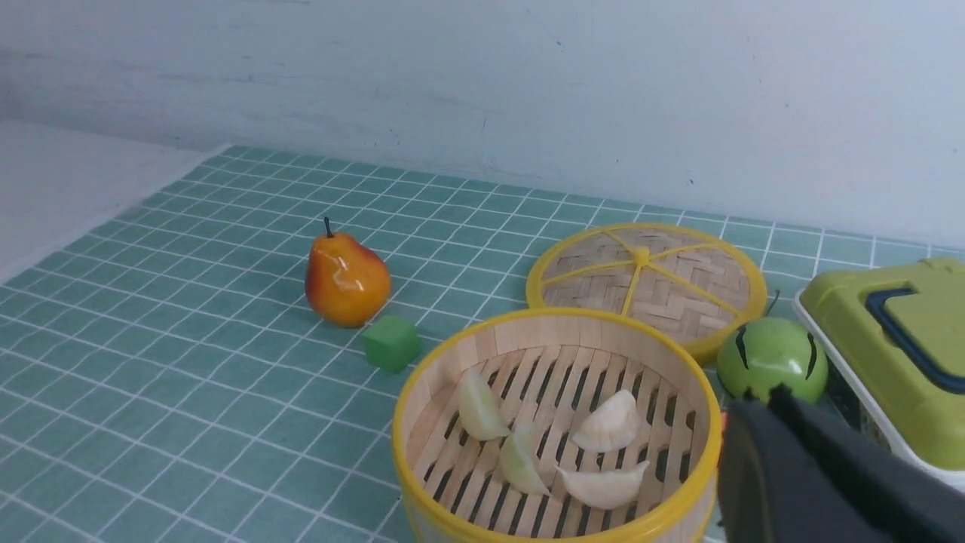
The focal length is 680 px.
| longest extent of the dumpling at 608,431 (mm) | 47 |
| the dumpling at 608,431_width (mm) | 31 |
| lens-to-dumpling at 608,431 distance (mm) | 476 |
